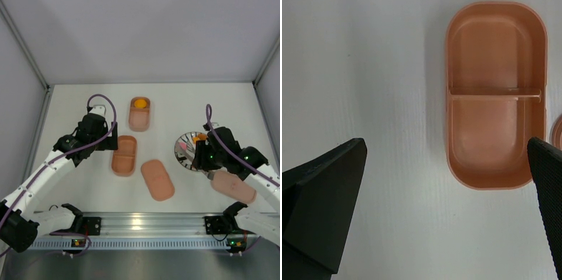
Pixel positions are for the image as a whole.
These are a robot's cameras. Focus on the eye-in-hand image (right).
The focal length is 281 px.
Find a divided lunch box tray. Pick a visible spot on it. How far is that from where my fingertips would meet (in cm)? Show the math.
Where the fingertips would meet: pixel (444, 144), depth ≈ 14.9 cm
Divided lunch box tray: pixel (496, 44), depth ≈ 31.3 cm
Ahead = object depth - fingertip depth = 31.3 - 14.9 = 16.4 cm
Right of the fingertips ≈ 5.9 cm
Down from the fingertips ≈ -9.1 cm
Straight-line distance = √(ahead² + right² + down²) = √(16.4² + 5.9² + (-9.1)²) = 19.7 cm
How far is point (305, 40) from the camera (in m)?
0.306
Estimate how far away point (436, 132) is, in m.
0.321
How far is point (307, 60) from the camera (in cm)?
30.8
